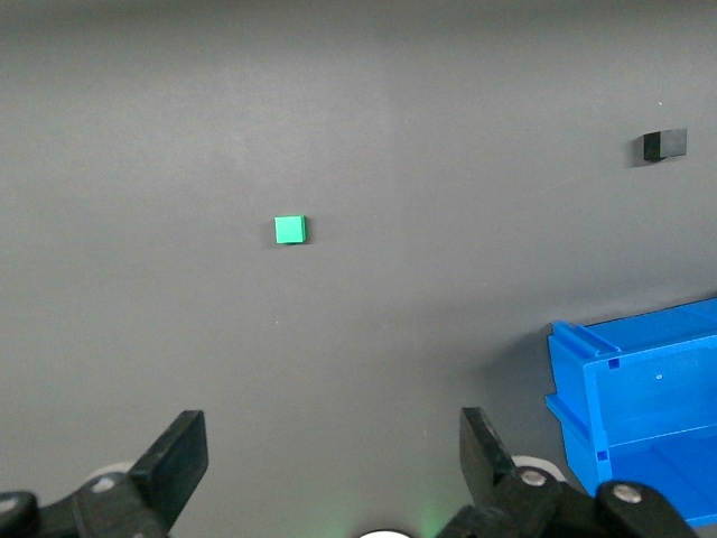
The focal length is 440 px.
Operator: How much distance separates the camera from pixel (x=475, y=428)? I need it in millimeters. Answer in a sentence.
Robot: From the lens, pixel (x=475, y=428) is about 133 mm away.
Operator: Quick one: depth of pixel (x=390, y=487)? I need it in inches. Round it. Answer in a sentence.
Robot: The depth of pixel (x=390, y=487) is 27 in.
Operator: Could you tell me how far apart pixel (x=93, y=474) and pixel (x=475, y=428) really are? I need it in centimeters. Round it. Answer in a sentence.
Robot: The real-world distance between pixel (x=93, y=474) and pixel (x=475, y=428) is approximately 78 cm.
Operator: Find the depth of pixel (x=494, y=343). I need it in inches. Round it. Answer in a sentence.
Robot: Relative to the camera, pixel (x=494, y=343) sits at a depth of 26 in.
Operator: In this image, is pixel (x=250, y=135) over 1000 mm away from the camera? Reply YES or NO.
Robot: NO
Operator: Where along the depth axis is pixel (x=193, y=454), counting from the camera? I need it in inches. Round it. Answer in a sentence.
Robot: The distance between the lens and pixel (x=193, y=454) is 6 in.
